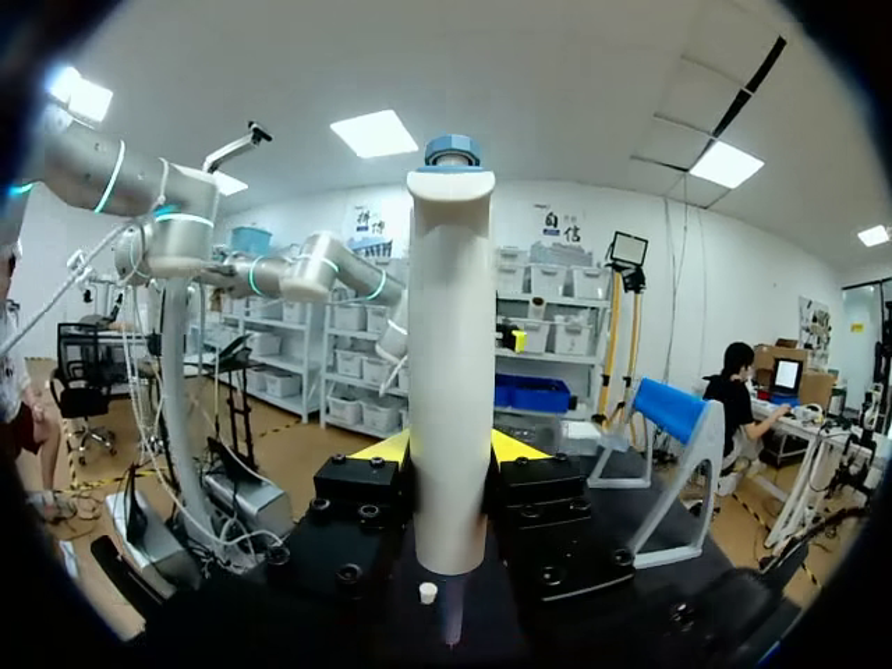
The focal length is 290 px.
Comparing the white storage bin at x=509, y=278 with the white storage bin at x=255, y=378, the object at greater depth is the white storage bin at x=255, y=378.
